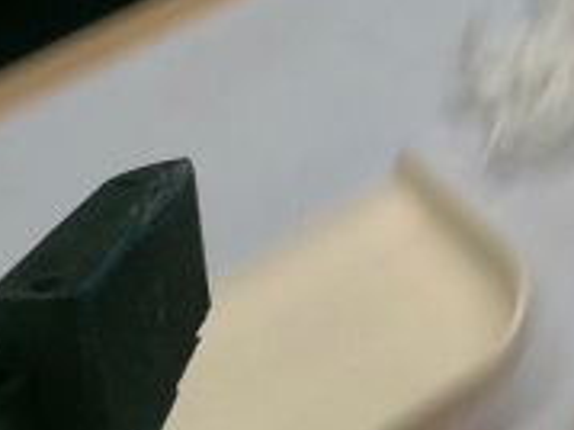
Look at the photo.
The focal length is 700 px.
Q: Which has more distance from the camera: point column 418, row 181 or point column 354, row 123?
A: Point column 354, row 123 is more distant.
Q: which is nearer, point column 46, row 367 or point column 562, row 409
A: Point column 46, row 367 is closer.
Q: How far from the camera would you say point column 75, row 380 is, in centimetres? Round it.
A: About 7 centimeters from the camera.
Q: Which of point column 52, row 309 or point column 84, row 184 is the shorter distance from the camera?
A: Point column 52, row 309.
